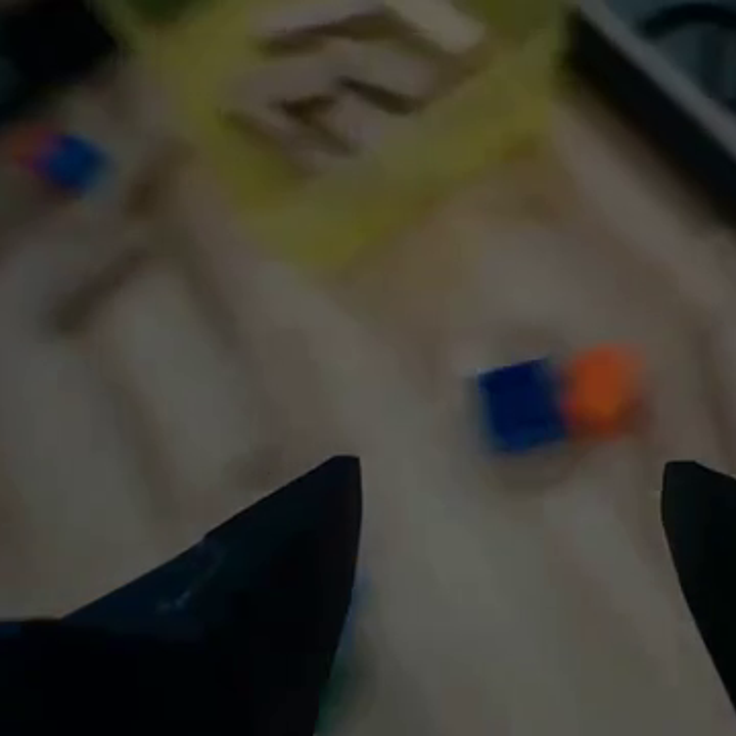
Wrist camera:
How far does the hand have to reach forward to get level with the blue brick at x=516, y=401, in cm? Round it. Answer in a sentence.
The forward distance from the fingertips along the gripper's pointing direction to the blue brick at x=516, y=401 is 16 cm.
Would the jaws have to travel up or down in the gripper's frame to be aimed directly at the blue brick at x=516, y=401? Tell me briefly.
You'd move down.
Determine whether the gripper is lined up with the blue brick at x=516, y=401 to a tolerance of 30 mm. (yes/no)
no
